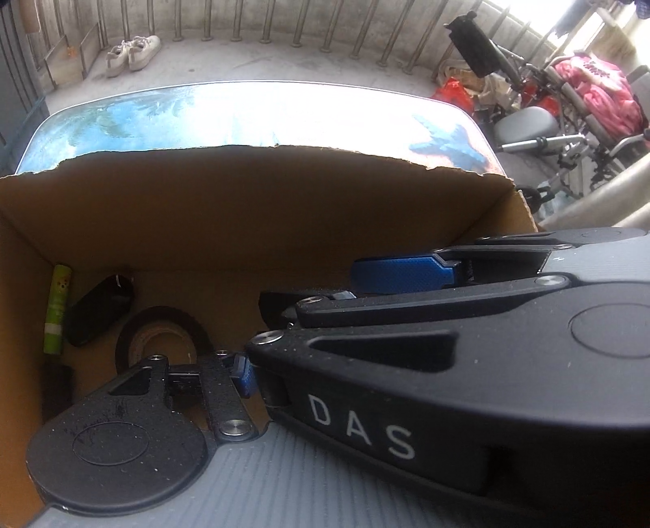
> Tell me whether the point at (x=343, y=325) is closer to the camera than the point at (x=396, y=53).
yes
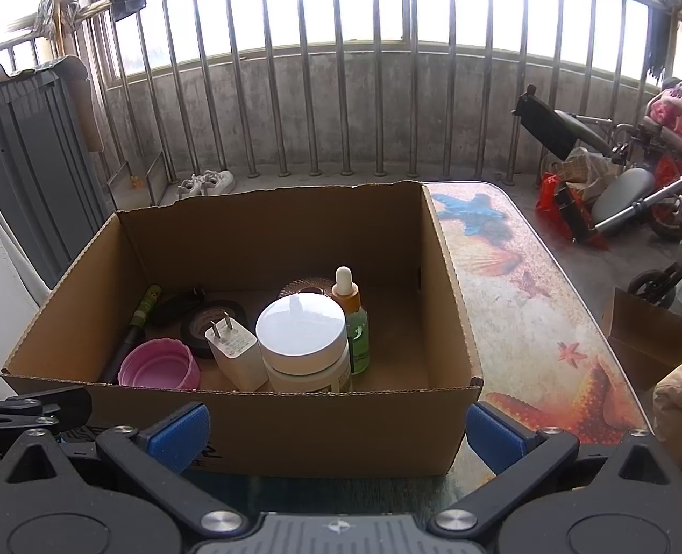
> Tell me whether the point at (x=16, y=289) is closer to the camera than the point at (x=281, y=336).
no
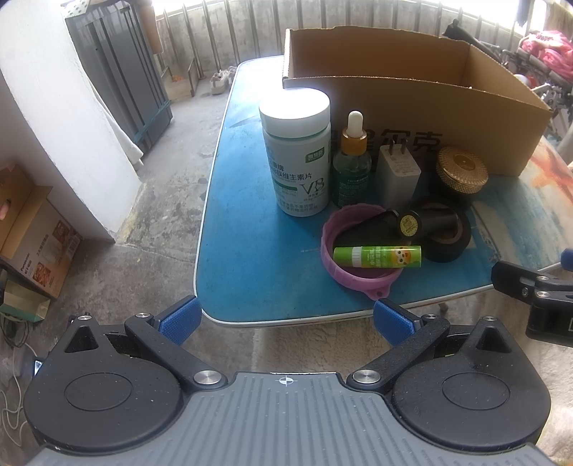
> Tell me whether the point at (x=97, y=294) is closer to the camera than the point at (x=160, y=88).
yes
